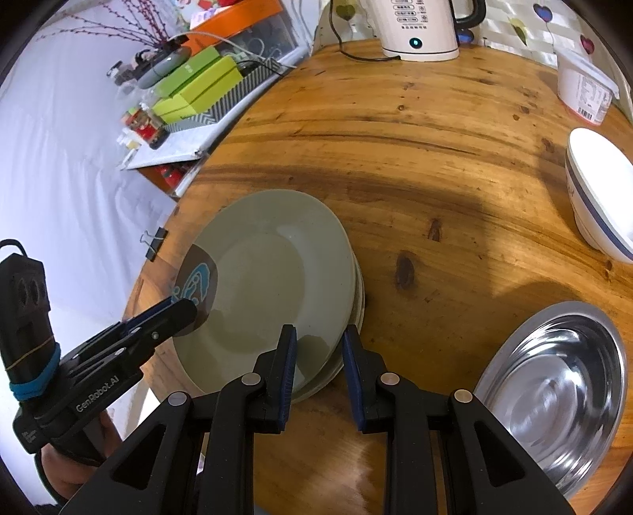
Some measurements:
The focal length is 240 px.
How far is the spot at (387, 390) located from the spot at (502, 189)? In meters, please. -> 0.183
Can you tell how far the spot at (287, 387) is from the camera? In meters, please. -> 0.080
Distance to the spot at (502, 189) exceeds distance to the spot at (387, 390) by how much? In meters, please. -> 0.077
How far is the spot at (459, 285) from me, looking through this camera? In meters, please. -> 0.139
